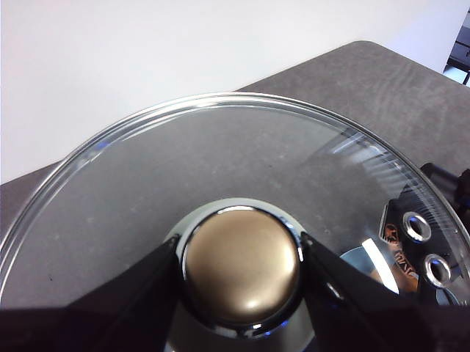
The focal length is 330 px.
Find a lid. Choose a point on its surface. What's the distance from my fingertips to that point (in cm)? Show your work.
Where the fingertips would meet: pixel (240, 243), depth ~ 13.3 cm
Lid: pixel (183, 154), depth ~ 61.7 cm
Ahead = object depth - fingertip depth = 61.7 - 13.3 = 48.4 cm
Right of the fingertips ~ -10.5 cm
Down from the fingertips ~ -6.8 cm
Distance = sqrt(ahead**2 + right**2 + down**2) = sqrt(48.4**2 + (-10.5)**2 + (-6.8)**2) = 50.0 cm
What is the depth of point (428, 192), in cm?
19.5
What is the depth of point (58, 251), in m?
0.539
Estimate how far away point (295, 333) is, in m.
0.120
